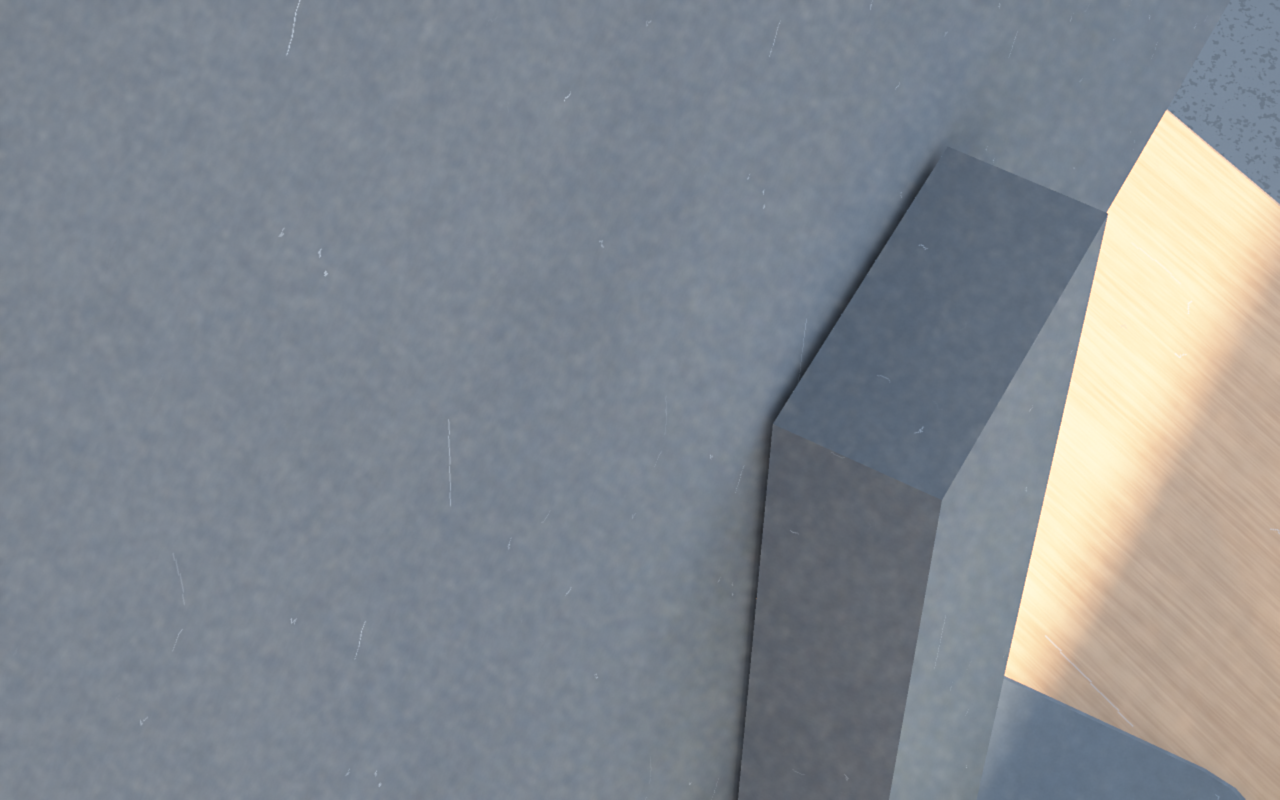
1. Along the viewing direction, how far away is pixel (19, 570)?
It's roughly 227 millimeters from the lens.
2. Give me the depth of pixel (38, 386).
218 millimeters or so.
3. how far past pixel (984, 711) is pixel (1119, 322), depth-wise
That's about 236 millimeters.
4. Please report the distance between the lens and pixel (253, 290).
It's roughly 245 millimeters from the lens.
